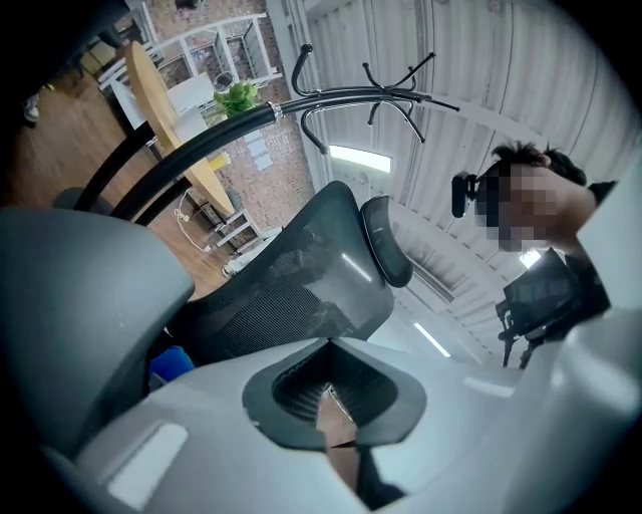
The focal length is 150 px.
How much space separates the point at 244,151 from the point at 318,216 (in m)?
2.761

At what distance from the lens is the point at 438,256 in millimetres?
2195

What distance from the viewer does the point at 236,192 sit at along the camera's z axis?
7.593 feet

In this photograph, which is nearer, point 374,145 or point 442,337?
point 374,145

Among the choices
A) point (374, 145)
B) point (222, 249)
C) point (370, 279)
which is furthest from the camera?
point (222, 249)

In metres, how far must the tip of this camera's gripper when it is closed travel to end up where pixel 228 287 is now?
0.209

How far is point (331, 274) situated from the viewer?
1.225 feet

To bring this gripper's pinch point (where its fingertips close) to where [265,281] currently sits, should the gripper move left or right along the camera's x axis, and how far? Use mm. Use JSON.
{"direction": "left", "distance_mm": 120}

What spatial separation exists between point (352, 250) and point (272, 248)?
0.223 metres

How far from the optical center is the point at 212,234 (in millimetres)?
2230

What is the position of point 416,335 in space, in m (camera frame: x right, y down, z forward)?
(2.338, 1.955, 3.275)

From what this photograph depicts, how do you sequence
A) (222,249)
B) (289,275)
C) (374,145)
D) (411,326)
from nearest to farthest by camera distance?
(289,275) → (374,145) → (222,249) → (411,326)

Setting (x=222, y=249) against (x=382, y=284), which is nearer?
(x=382, y=284)

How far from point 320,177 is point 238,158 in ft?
5.457

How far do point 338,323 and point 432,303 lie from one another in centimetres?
292.0

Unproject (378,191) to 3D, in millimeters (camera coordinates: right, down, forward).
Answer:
(984, -1247, 2553)

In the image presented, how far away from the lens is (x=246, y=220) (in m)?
2.644

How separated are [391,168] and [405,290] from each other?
2.535 meters

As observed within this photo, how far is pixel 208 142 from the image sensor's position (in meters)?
0.204

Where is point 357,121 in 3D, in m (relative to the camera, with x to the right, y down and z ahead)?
(0.493, -2.077, 1.798)

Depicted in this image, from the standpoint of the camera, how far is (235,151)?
6.395 feet

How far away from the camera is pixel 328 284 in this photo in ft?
1.211

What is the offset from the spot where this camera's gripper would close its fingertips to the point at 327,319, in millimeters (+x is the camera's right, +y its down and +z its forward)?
(-1, 103, 263)

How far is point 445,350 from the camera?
2.439m

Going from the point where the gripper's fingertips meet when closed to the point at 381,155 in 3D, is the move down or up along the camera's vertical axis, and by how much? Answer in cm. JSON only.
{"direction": "up", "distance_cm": 123.7}

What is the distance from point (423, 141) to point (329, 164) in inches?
102.06

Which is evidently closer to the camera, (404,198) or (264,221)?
(404,198)
